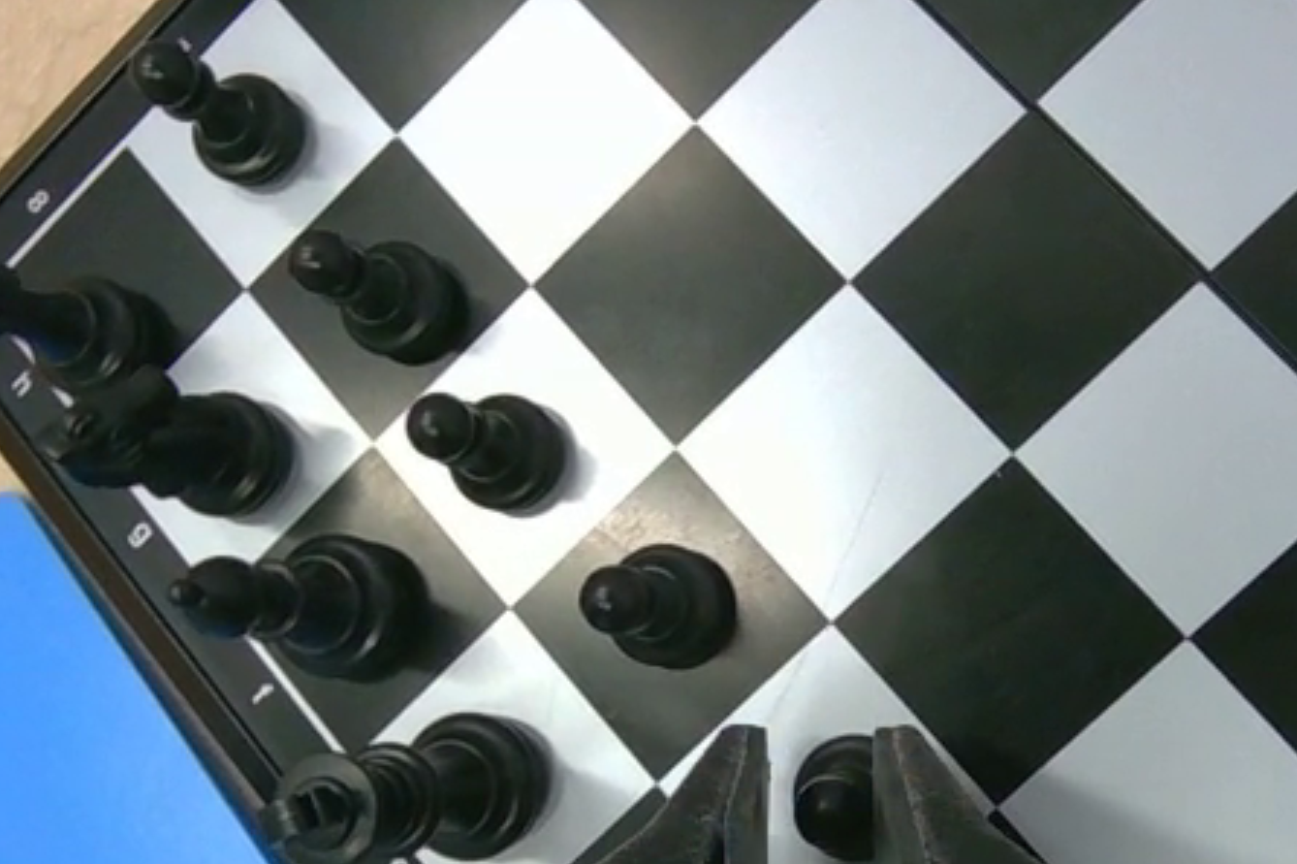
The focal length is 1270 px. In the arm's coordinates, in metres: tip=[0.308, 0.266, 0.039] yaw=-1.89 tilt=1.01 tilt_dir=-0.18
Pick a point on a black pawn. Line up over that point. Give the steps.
Black pawn: at (239, 109)
Where the gripper would land: (838, 751)
Error right in the picture: about -0.083 m
Error up in the picture: about 0.089 m
Picture right, in the arm's axes = (cos(yaw), sin(yaw)) = (cos(-1.89), sin(-1.89)) = (-0.314, -0.949)
Picture up, in the arm's axes = (-sin(yaw), cos(yaw)) = (0.949, -0.314)
Move = error right * picture right + error up * picture up = -0.083 * (-0.314, -0.949) + 0.089 * (0.949, -0.314) = (0.111, 0.051) m
Target = tip + move = (0.308, 0.266) + (0.111, 0.051) = (0.419, 0.317) m
Distance to move = sqrt(0.111^2 + 0.051^2) = 0.122 m
Lined up before moving (within 0.02 m)? 0.122 >= 0.02, so no
